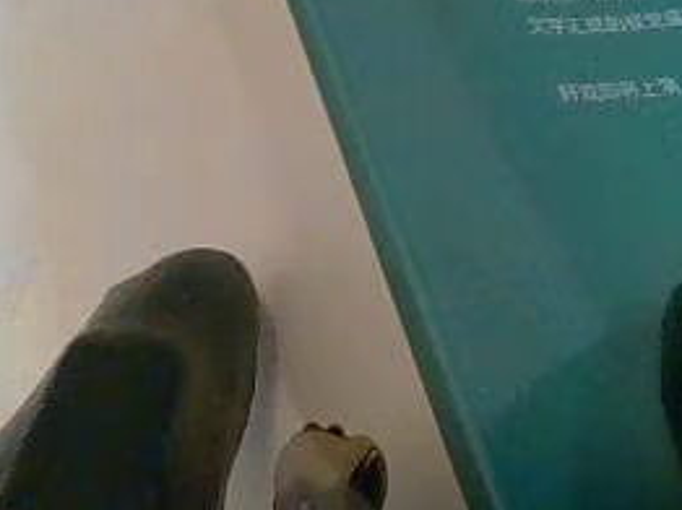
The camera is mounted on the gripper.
I want the one farther from the camera, the point at x=110, y=102 or the point at x=212, y=243.
The point at x=110, y=102.

how far away is the point at x=308, y=318 from the camera in this shot
Around 116 mm.

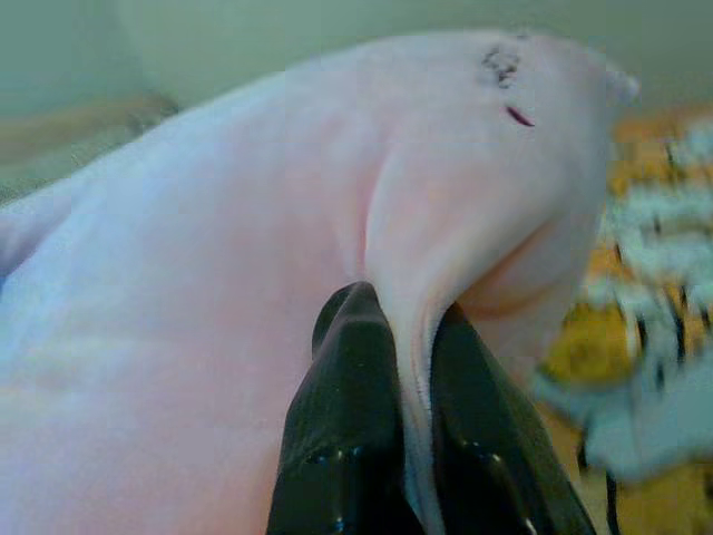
I want the one farther from the camera, the point at x=107, y=357 or the point at x=418, y=366.
The point at x=107, y=357.

how far away is the point at x=438, y=234 from the camera in this shot
Around 86 mm.

